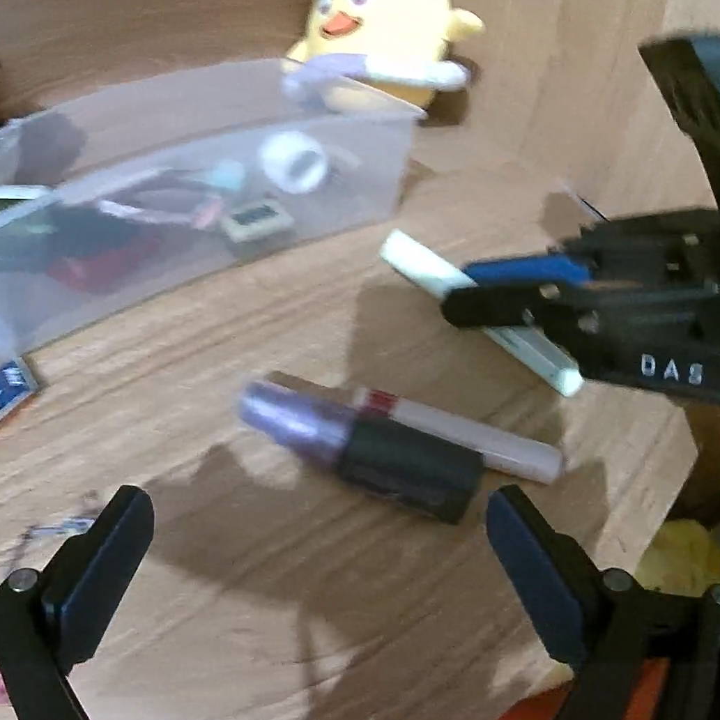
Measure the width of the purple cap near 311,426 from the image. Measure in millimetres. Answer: 20 millimetres
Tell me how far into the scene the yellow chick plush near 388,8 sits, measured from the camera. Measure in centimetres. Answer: 26.1 centimetres
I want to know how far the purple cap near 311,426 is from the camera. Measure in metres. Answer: 0.142 metres
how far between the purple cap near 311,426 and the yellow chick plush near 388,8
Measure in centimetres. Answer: 35.2 centimetres
